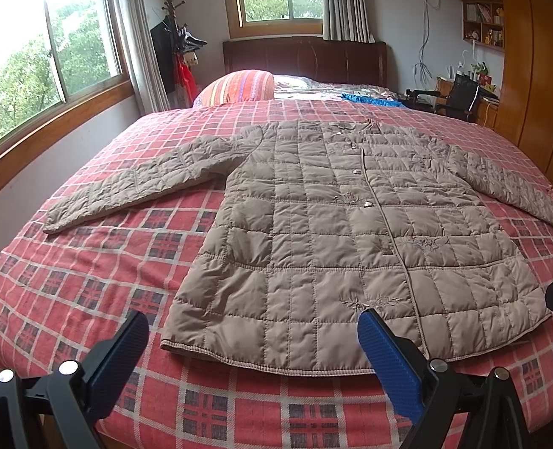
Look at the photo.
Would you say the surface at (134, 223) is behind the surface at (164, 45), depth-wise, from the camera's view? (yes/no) No.
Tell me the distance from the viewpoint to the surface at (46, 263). ~30.6 cm.
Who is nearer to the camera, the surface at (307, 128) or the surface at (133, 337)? The surface at (133, 337).
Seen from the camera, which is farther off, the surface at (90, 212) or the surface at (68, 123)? The surface at (68, 123).
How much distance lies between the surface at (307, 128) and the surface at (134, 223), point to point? ~46.2 cm.
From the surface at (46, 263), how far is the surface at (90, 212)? ~12.9 cm.
